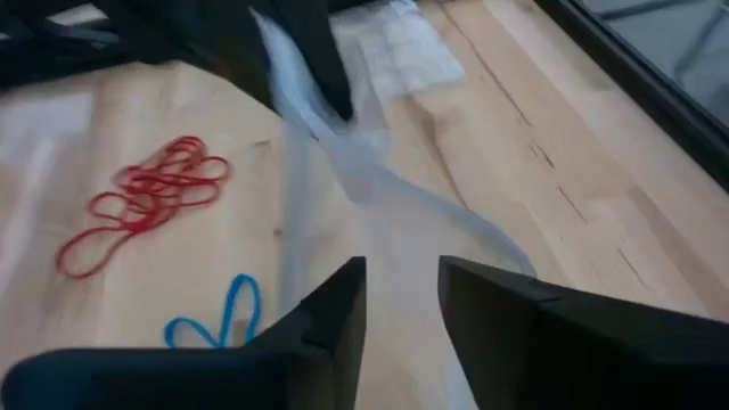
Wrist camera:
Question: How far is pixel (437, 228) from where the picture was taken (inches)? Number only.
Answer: 10.4

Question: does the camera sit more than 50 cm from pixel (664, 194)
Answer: no

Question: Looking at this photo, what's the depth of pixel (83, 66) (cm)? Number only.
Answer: 40.3

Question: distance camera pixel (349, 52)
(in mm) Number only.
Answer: 389

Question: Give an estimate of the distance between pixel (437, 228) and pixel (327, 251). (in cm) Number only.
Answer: 8.0

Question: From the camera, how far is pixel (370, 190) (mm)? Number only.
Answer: 288

